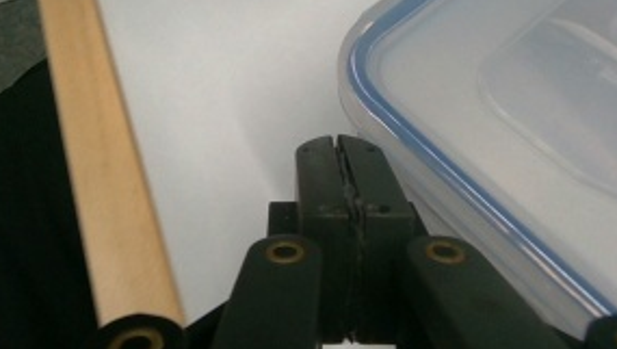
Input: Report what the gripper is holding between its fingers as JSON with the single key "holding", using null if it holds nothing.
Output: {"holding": null}
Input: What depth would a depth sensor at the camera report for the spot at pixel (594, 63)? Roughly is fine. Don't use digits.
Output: eighteen centimetres
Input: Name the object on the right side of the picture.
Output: a clear plastic container
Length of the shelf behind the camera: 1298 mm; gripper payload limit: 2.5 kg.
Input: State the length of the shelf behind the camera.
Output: 1298 mm
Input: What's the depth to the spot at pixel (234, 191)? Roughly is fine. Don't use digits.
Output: seventeen centimetres
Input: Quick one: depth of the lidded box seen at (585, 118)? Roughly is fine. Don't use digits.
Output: eighteen centimetres
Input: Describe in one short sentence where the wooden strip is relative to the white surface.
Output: The wooden strip is along the left edge of the white surface.
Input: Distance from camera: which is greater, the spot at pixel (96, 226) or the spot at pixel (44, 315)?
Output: the spot at pixel (44, 315)
